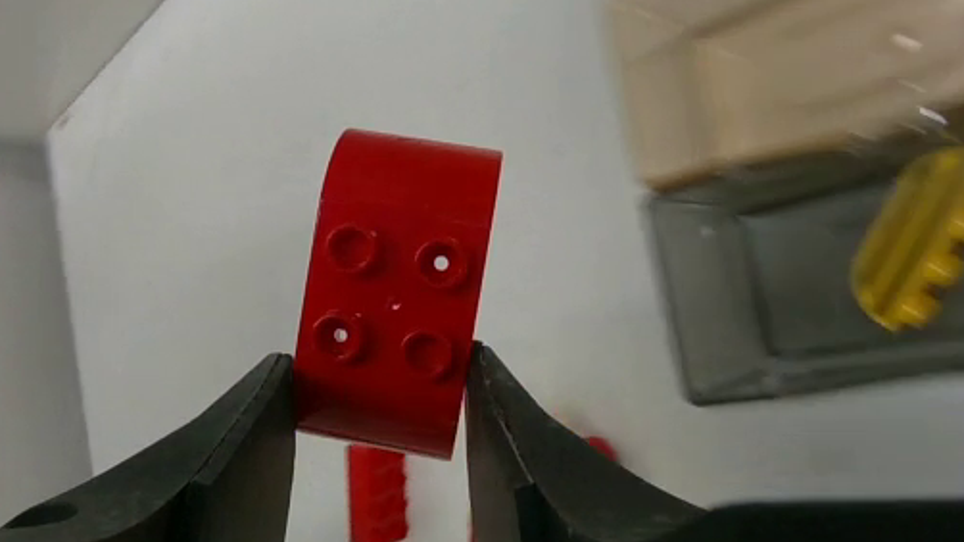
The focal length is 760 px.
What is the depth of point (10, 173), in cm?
93.3
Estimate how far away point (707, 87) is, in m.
0.327
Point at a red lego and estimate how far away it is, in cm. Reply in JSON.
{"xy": [408, 204], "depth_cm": 13.7}
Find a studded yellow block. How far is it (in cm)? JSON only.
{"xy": [932, 218], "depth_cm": 24.3}
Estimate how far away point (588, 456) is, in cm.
9.1
